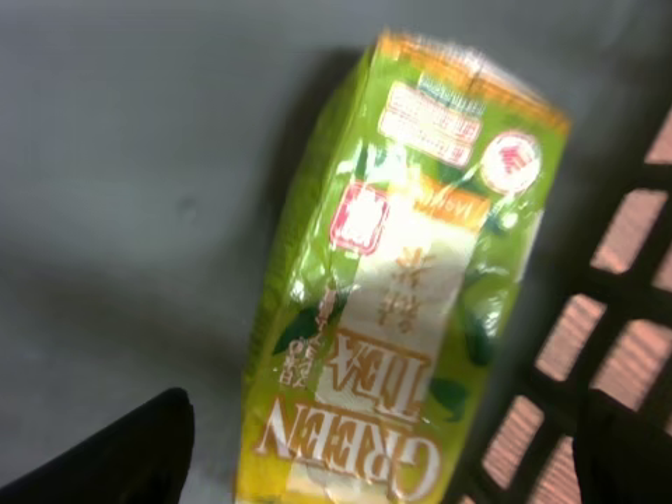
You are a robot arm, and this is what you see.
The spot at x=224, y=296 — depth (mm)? 147
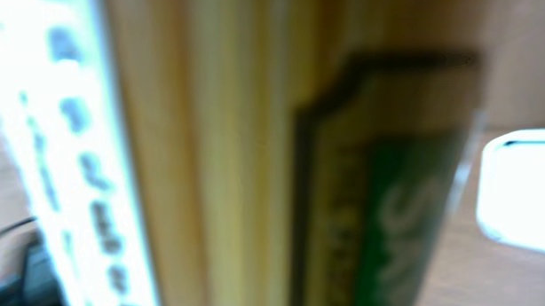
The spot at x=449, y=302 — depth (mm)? 391
